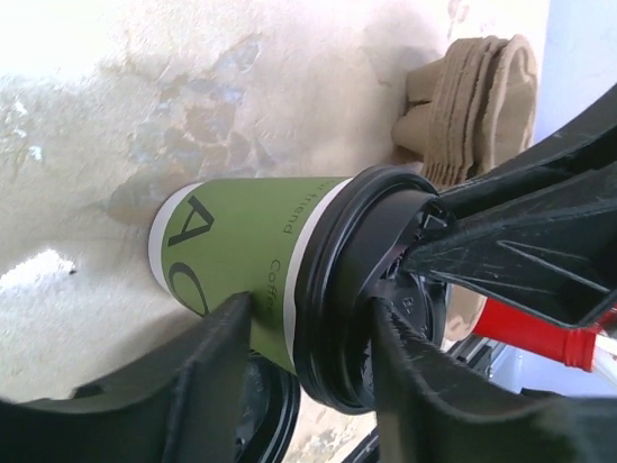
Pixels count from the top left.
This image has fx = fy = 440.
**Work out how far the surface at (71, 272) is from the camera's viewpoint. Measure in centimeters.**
Estimated at 18.2 cm.

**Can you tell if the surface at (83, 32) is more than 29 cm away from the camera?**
no

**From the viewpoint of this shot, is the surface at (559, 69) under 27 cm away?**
no

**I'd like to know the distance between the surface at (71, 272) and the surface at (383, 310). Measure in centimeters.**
Just about 13.1 cm.

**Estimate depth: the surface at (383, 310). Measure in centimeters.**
12.5 cm.

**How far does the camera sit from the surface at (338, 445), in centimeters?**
The depth is 37.1 cm.

